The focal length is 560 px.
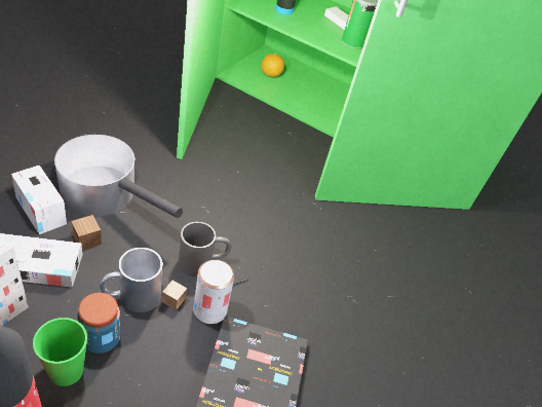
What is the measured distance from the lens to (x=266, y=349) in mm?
1030

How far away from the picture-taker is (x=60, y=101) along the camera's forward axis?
1.467 meters

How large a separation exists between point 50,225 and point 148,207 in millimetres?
217

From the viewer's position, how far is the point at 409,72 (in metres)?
1.131

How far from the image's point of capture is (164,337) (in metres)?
1.026

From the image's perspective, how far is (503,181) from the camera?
1549mm

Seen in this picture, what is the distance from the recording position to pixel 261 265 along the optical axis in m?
1.191

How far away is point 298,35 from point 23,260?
2.861 ft

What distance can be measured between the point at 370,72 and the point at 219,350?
2.004 ft

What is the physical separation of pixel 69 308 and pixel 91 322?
14.4cm

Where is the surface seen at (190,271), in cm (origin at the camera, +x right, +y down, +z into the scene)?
(-16.6, 14.0, 112.8)

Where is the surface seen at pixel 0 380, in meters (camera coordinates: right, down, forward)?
(-0.342, 0.224, 0.678)

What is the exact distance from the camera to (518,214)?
1462 mm

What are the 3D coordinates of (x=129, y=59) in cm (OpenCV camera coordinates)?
(-42.6, -43.3, 166.5)

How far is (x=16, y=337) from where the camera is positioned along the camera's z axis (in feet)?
2.333

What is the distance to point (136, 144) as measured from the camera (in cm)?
139.7
